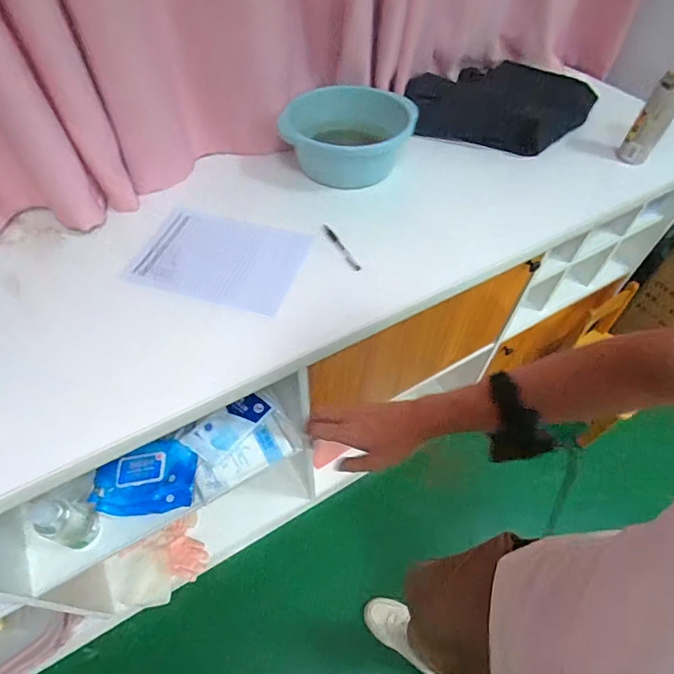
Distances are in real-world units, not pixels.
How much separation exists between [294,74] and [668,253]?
1.327 m

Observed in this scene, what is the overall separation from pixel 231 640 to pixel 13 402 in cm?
92.4

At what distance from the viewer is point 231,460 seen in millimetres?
938

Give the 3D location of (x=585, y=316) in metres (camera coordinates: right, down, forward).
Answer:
(0.857, -0.071, 1.475)

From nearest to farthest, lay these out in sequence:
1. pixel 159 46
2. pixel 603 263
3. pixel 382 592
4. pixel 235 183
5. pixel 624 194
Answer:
1. pixel 159 46
2. pixel 235 183
3. pixel 624 194
4. pixel 382 592
5. pixel 603 263

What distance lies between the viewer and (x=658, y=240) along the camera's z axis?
4.630 ft

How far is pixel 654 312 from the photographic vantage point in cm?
153.3

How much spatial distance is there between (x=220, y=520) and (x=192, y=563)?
13.4 centimetres

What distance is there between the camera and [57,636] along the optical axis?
1.096 meters

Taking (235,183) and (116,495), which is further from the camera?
(235,183)

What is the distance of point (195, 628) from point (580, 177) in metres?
1.661

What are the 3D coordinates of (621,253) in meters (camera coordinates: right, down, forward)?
(0.954, -0.280, 1.431)

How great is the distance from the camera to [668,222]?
1343mm

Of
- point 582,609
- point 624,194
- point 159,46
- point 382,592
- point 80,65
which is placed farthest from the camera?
point 382,592

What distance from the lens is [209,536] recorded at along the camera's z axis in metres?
1.286

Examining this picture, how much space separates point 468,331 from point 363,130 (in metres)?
0.609

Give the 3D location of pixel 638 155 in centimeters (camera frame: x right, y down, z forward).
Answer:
(75.5, -45.6, 106.9)

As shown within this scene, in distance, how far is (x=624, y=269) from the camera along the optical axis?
1472 millimetres

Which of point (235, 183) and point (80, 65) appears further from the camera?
point (235, 183)

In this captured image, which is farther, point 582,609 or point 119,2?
point 119,2

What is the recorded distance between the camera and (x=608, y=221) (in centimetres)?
119.2

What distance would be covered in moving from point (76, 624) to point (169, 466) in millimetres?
620

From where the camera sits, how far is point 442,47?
4.084 ft
